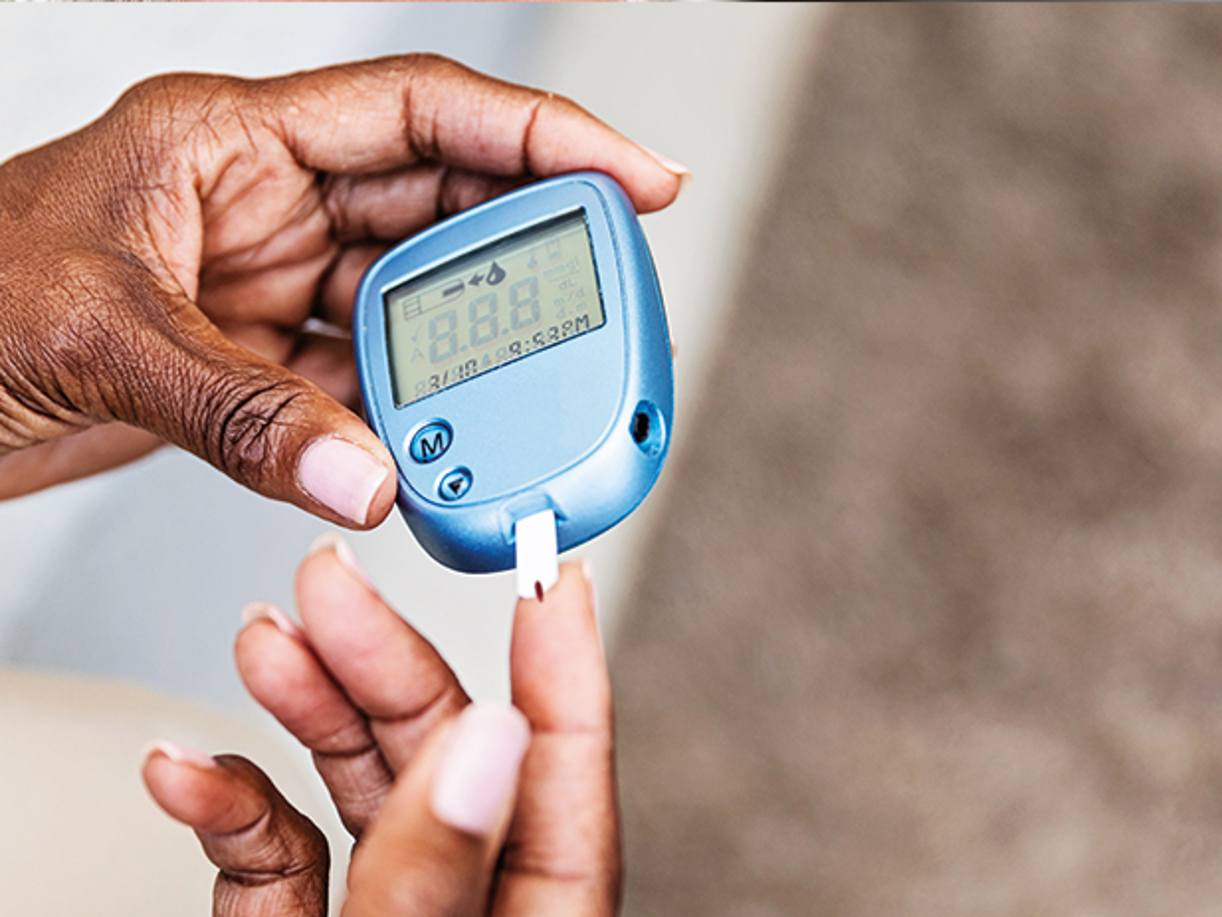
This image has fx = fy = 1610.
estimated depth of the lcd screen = 31 cm
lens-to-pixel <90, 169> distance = 31 cm
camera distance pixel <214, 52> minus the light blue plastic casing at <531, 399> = 14 cm
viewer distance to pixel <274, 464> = 27 cm
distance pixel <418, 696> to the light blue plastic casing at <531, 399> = 6 cm
